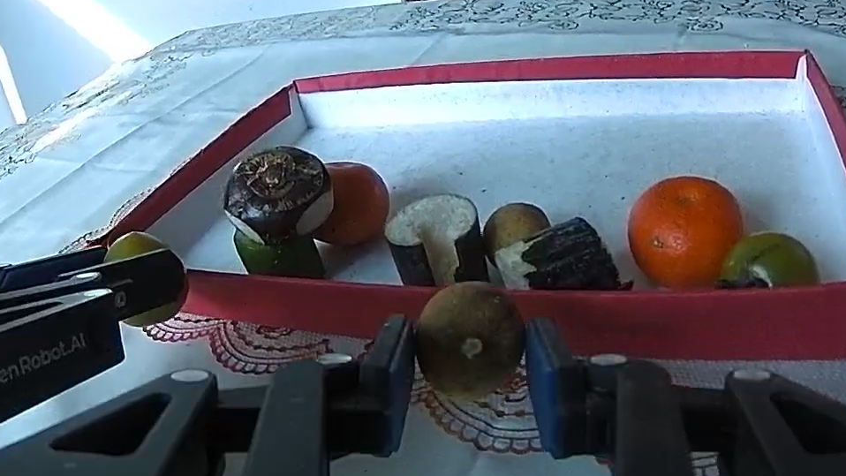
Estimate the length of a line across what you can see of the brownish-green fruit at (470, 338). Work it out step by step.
Physical span ≈ 2.5 cm
Edges: (470, 282), (470, 397)
Apparent span = 397 − 282 = 115 px
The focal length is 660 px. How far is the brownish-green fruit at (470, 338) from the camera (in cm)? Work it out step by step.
Distance from the camera = focal length × physical span ÷ apparent span = 660 × 2.5 ÷ 115 = 14.3 cm
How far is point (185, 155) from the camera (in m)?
0.438
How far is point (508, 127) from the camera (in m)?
0.371
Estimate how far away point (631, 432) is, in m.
0.073
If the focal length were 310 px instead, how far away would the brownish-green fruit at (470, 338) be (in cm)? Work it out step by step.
Distance from the camera = focal length × physical span ÷ apparent span = 310 × 2.5 ÷ 115 = 6.7 cm
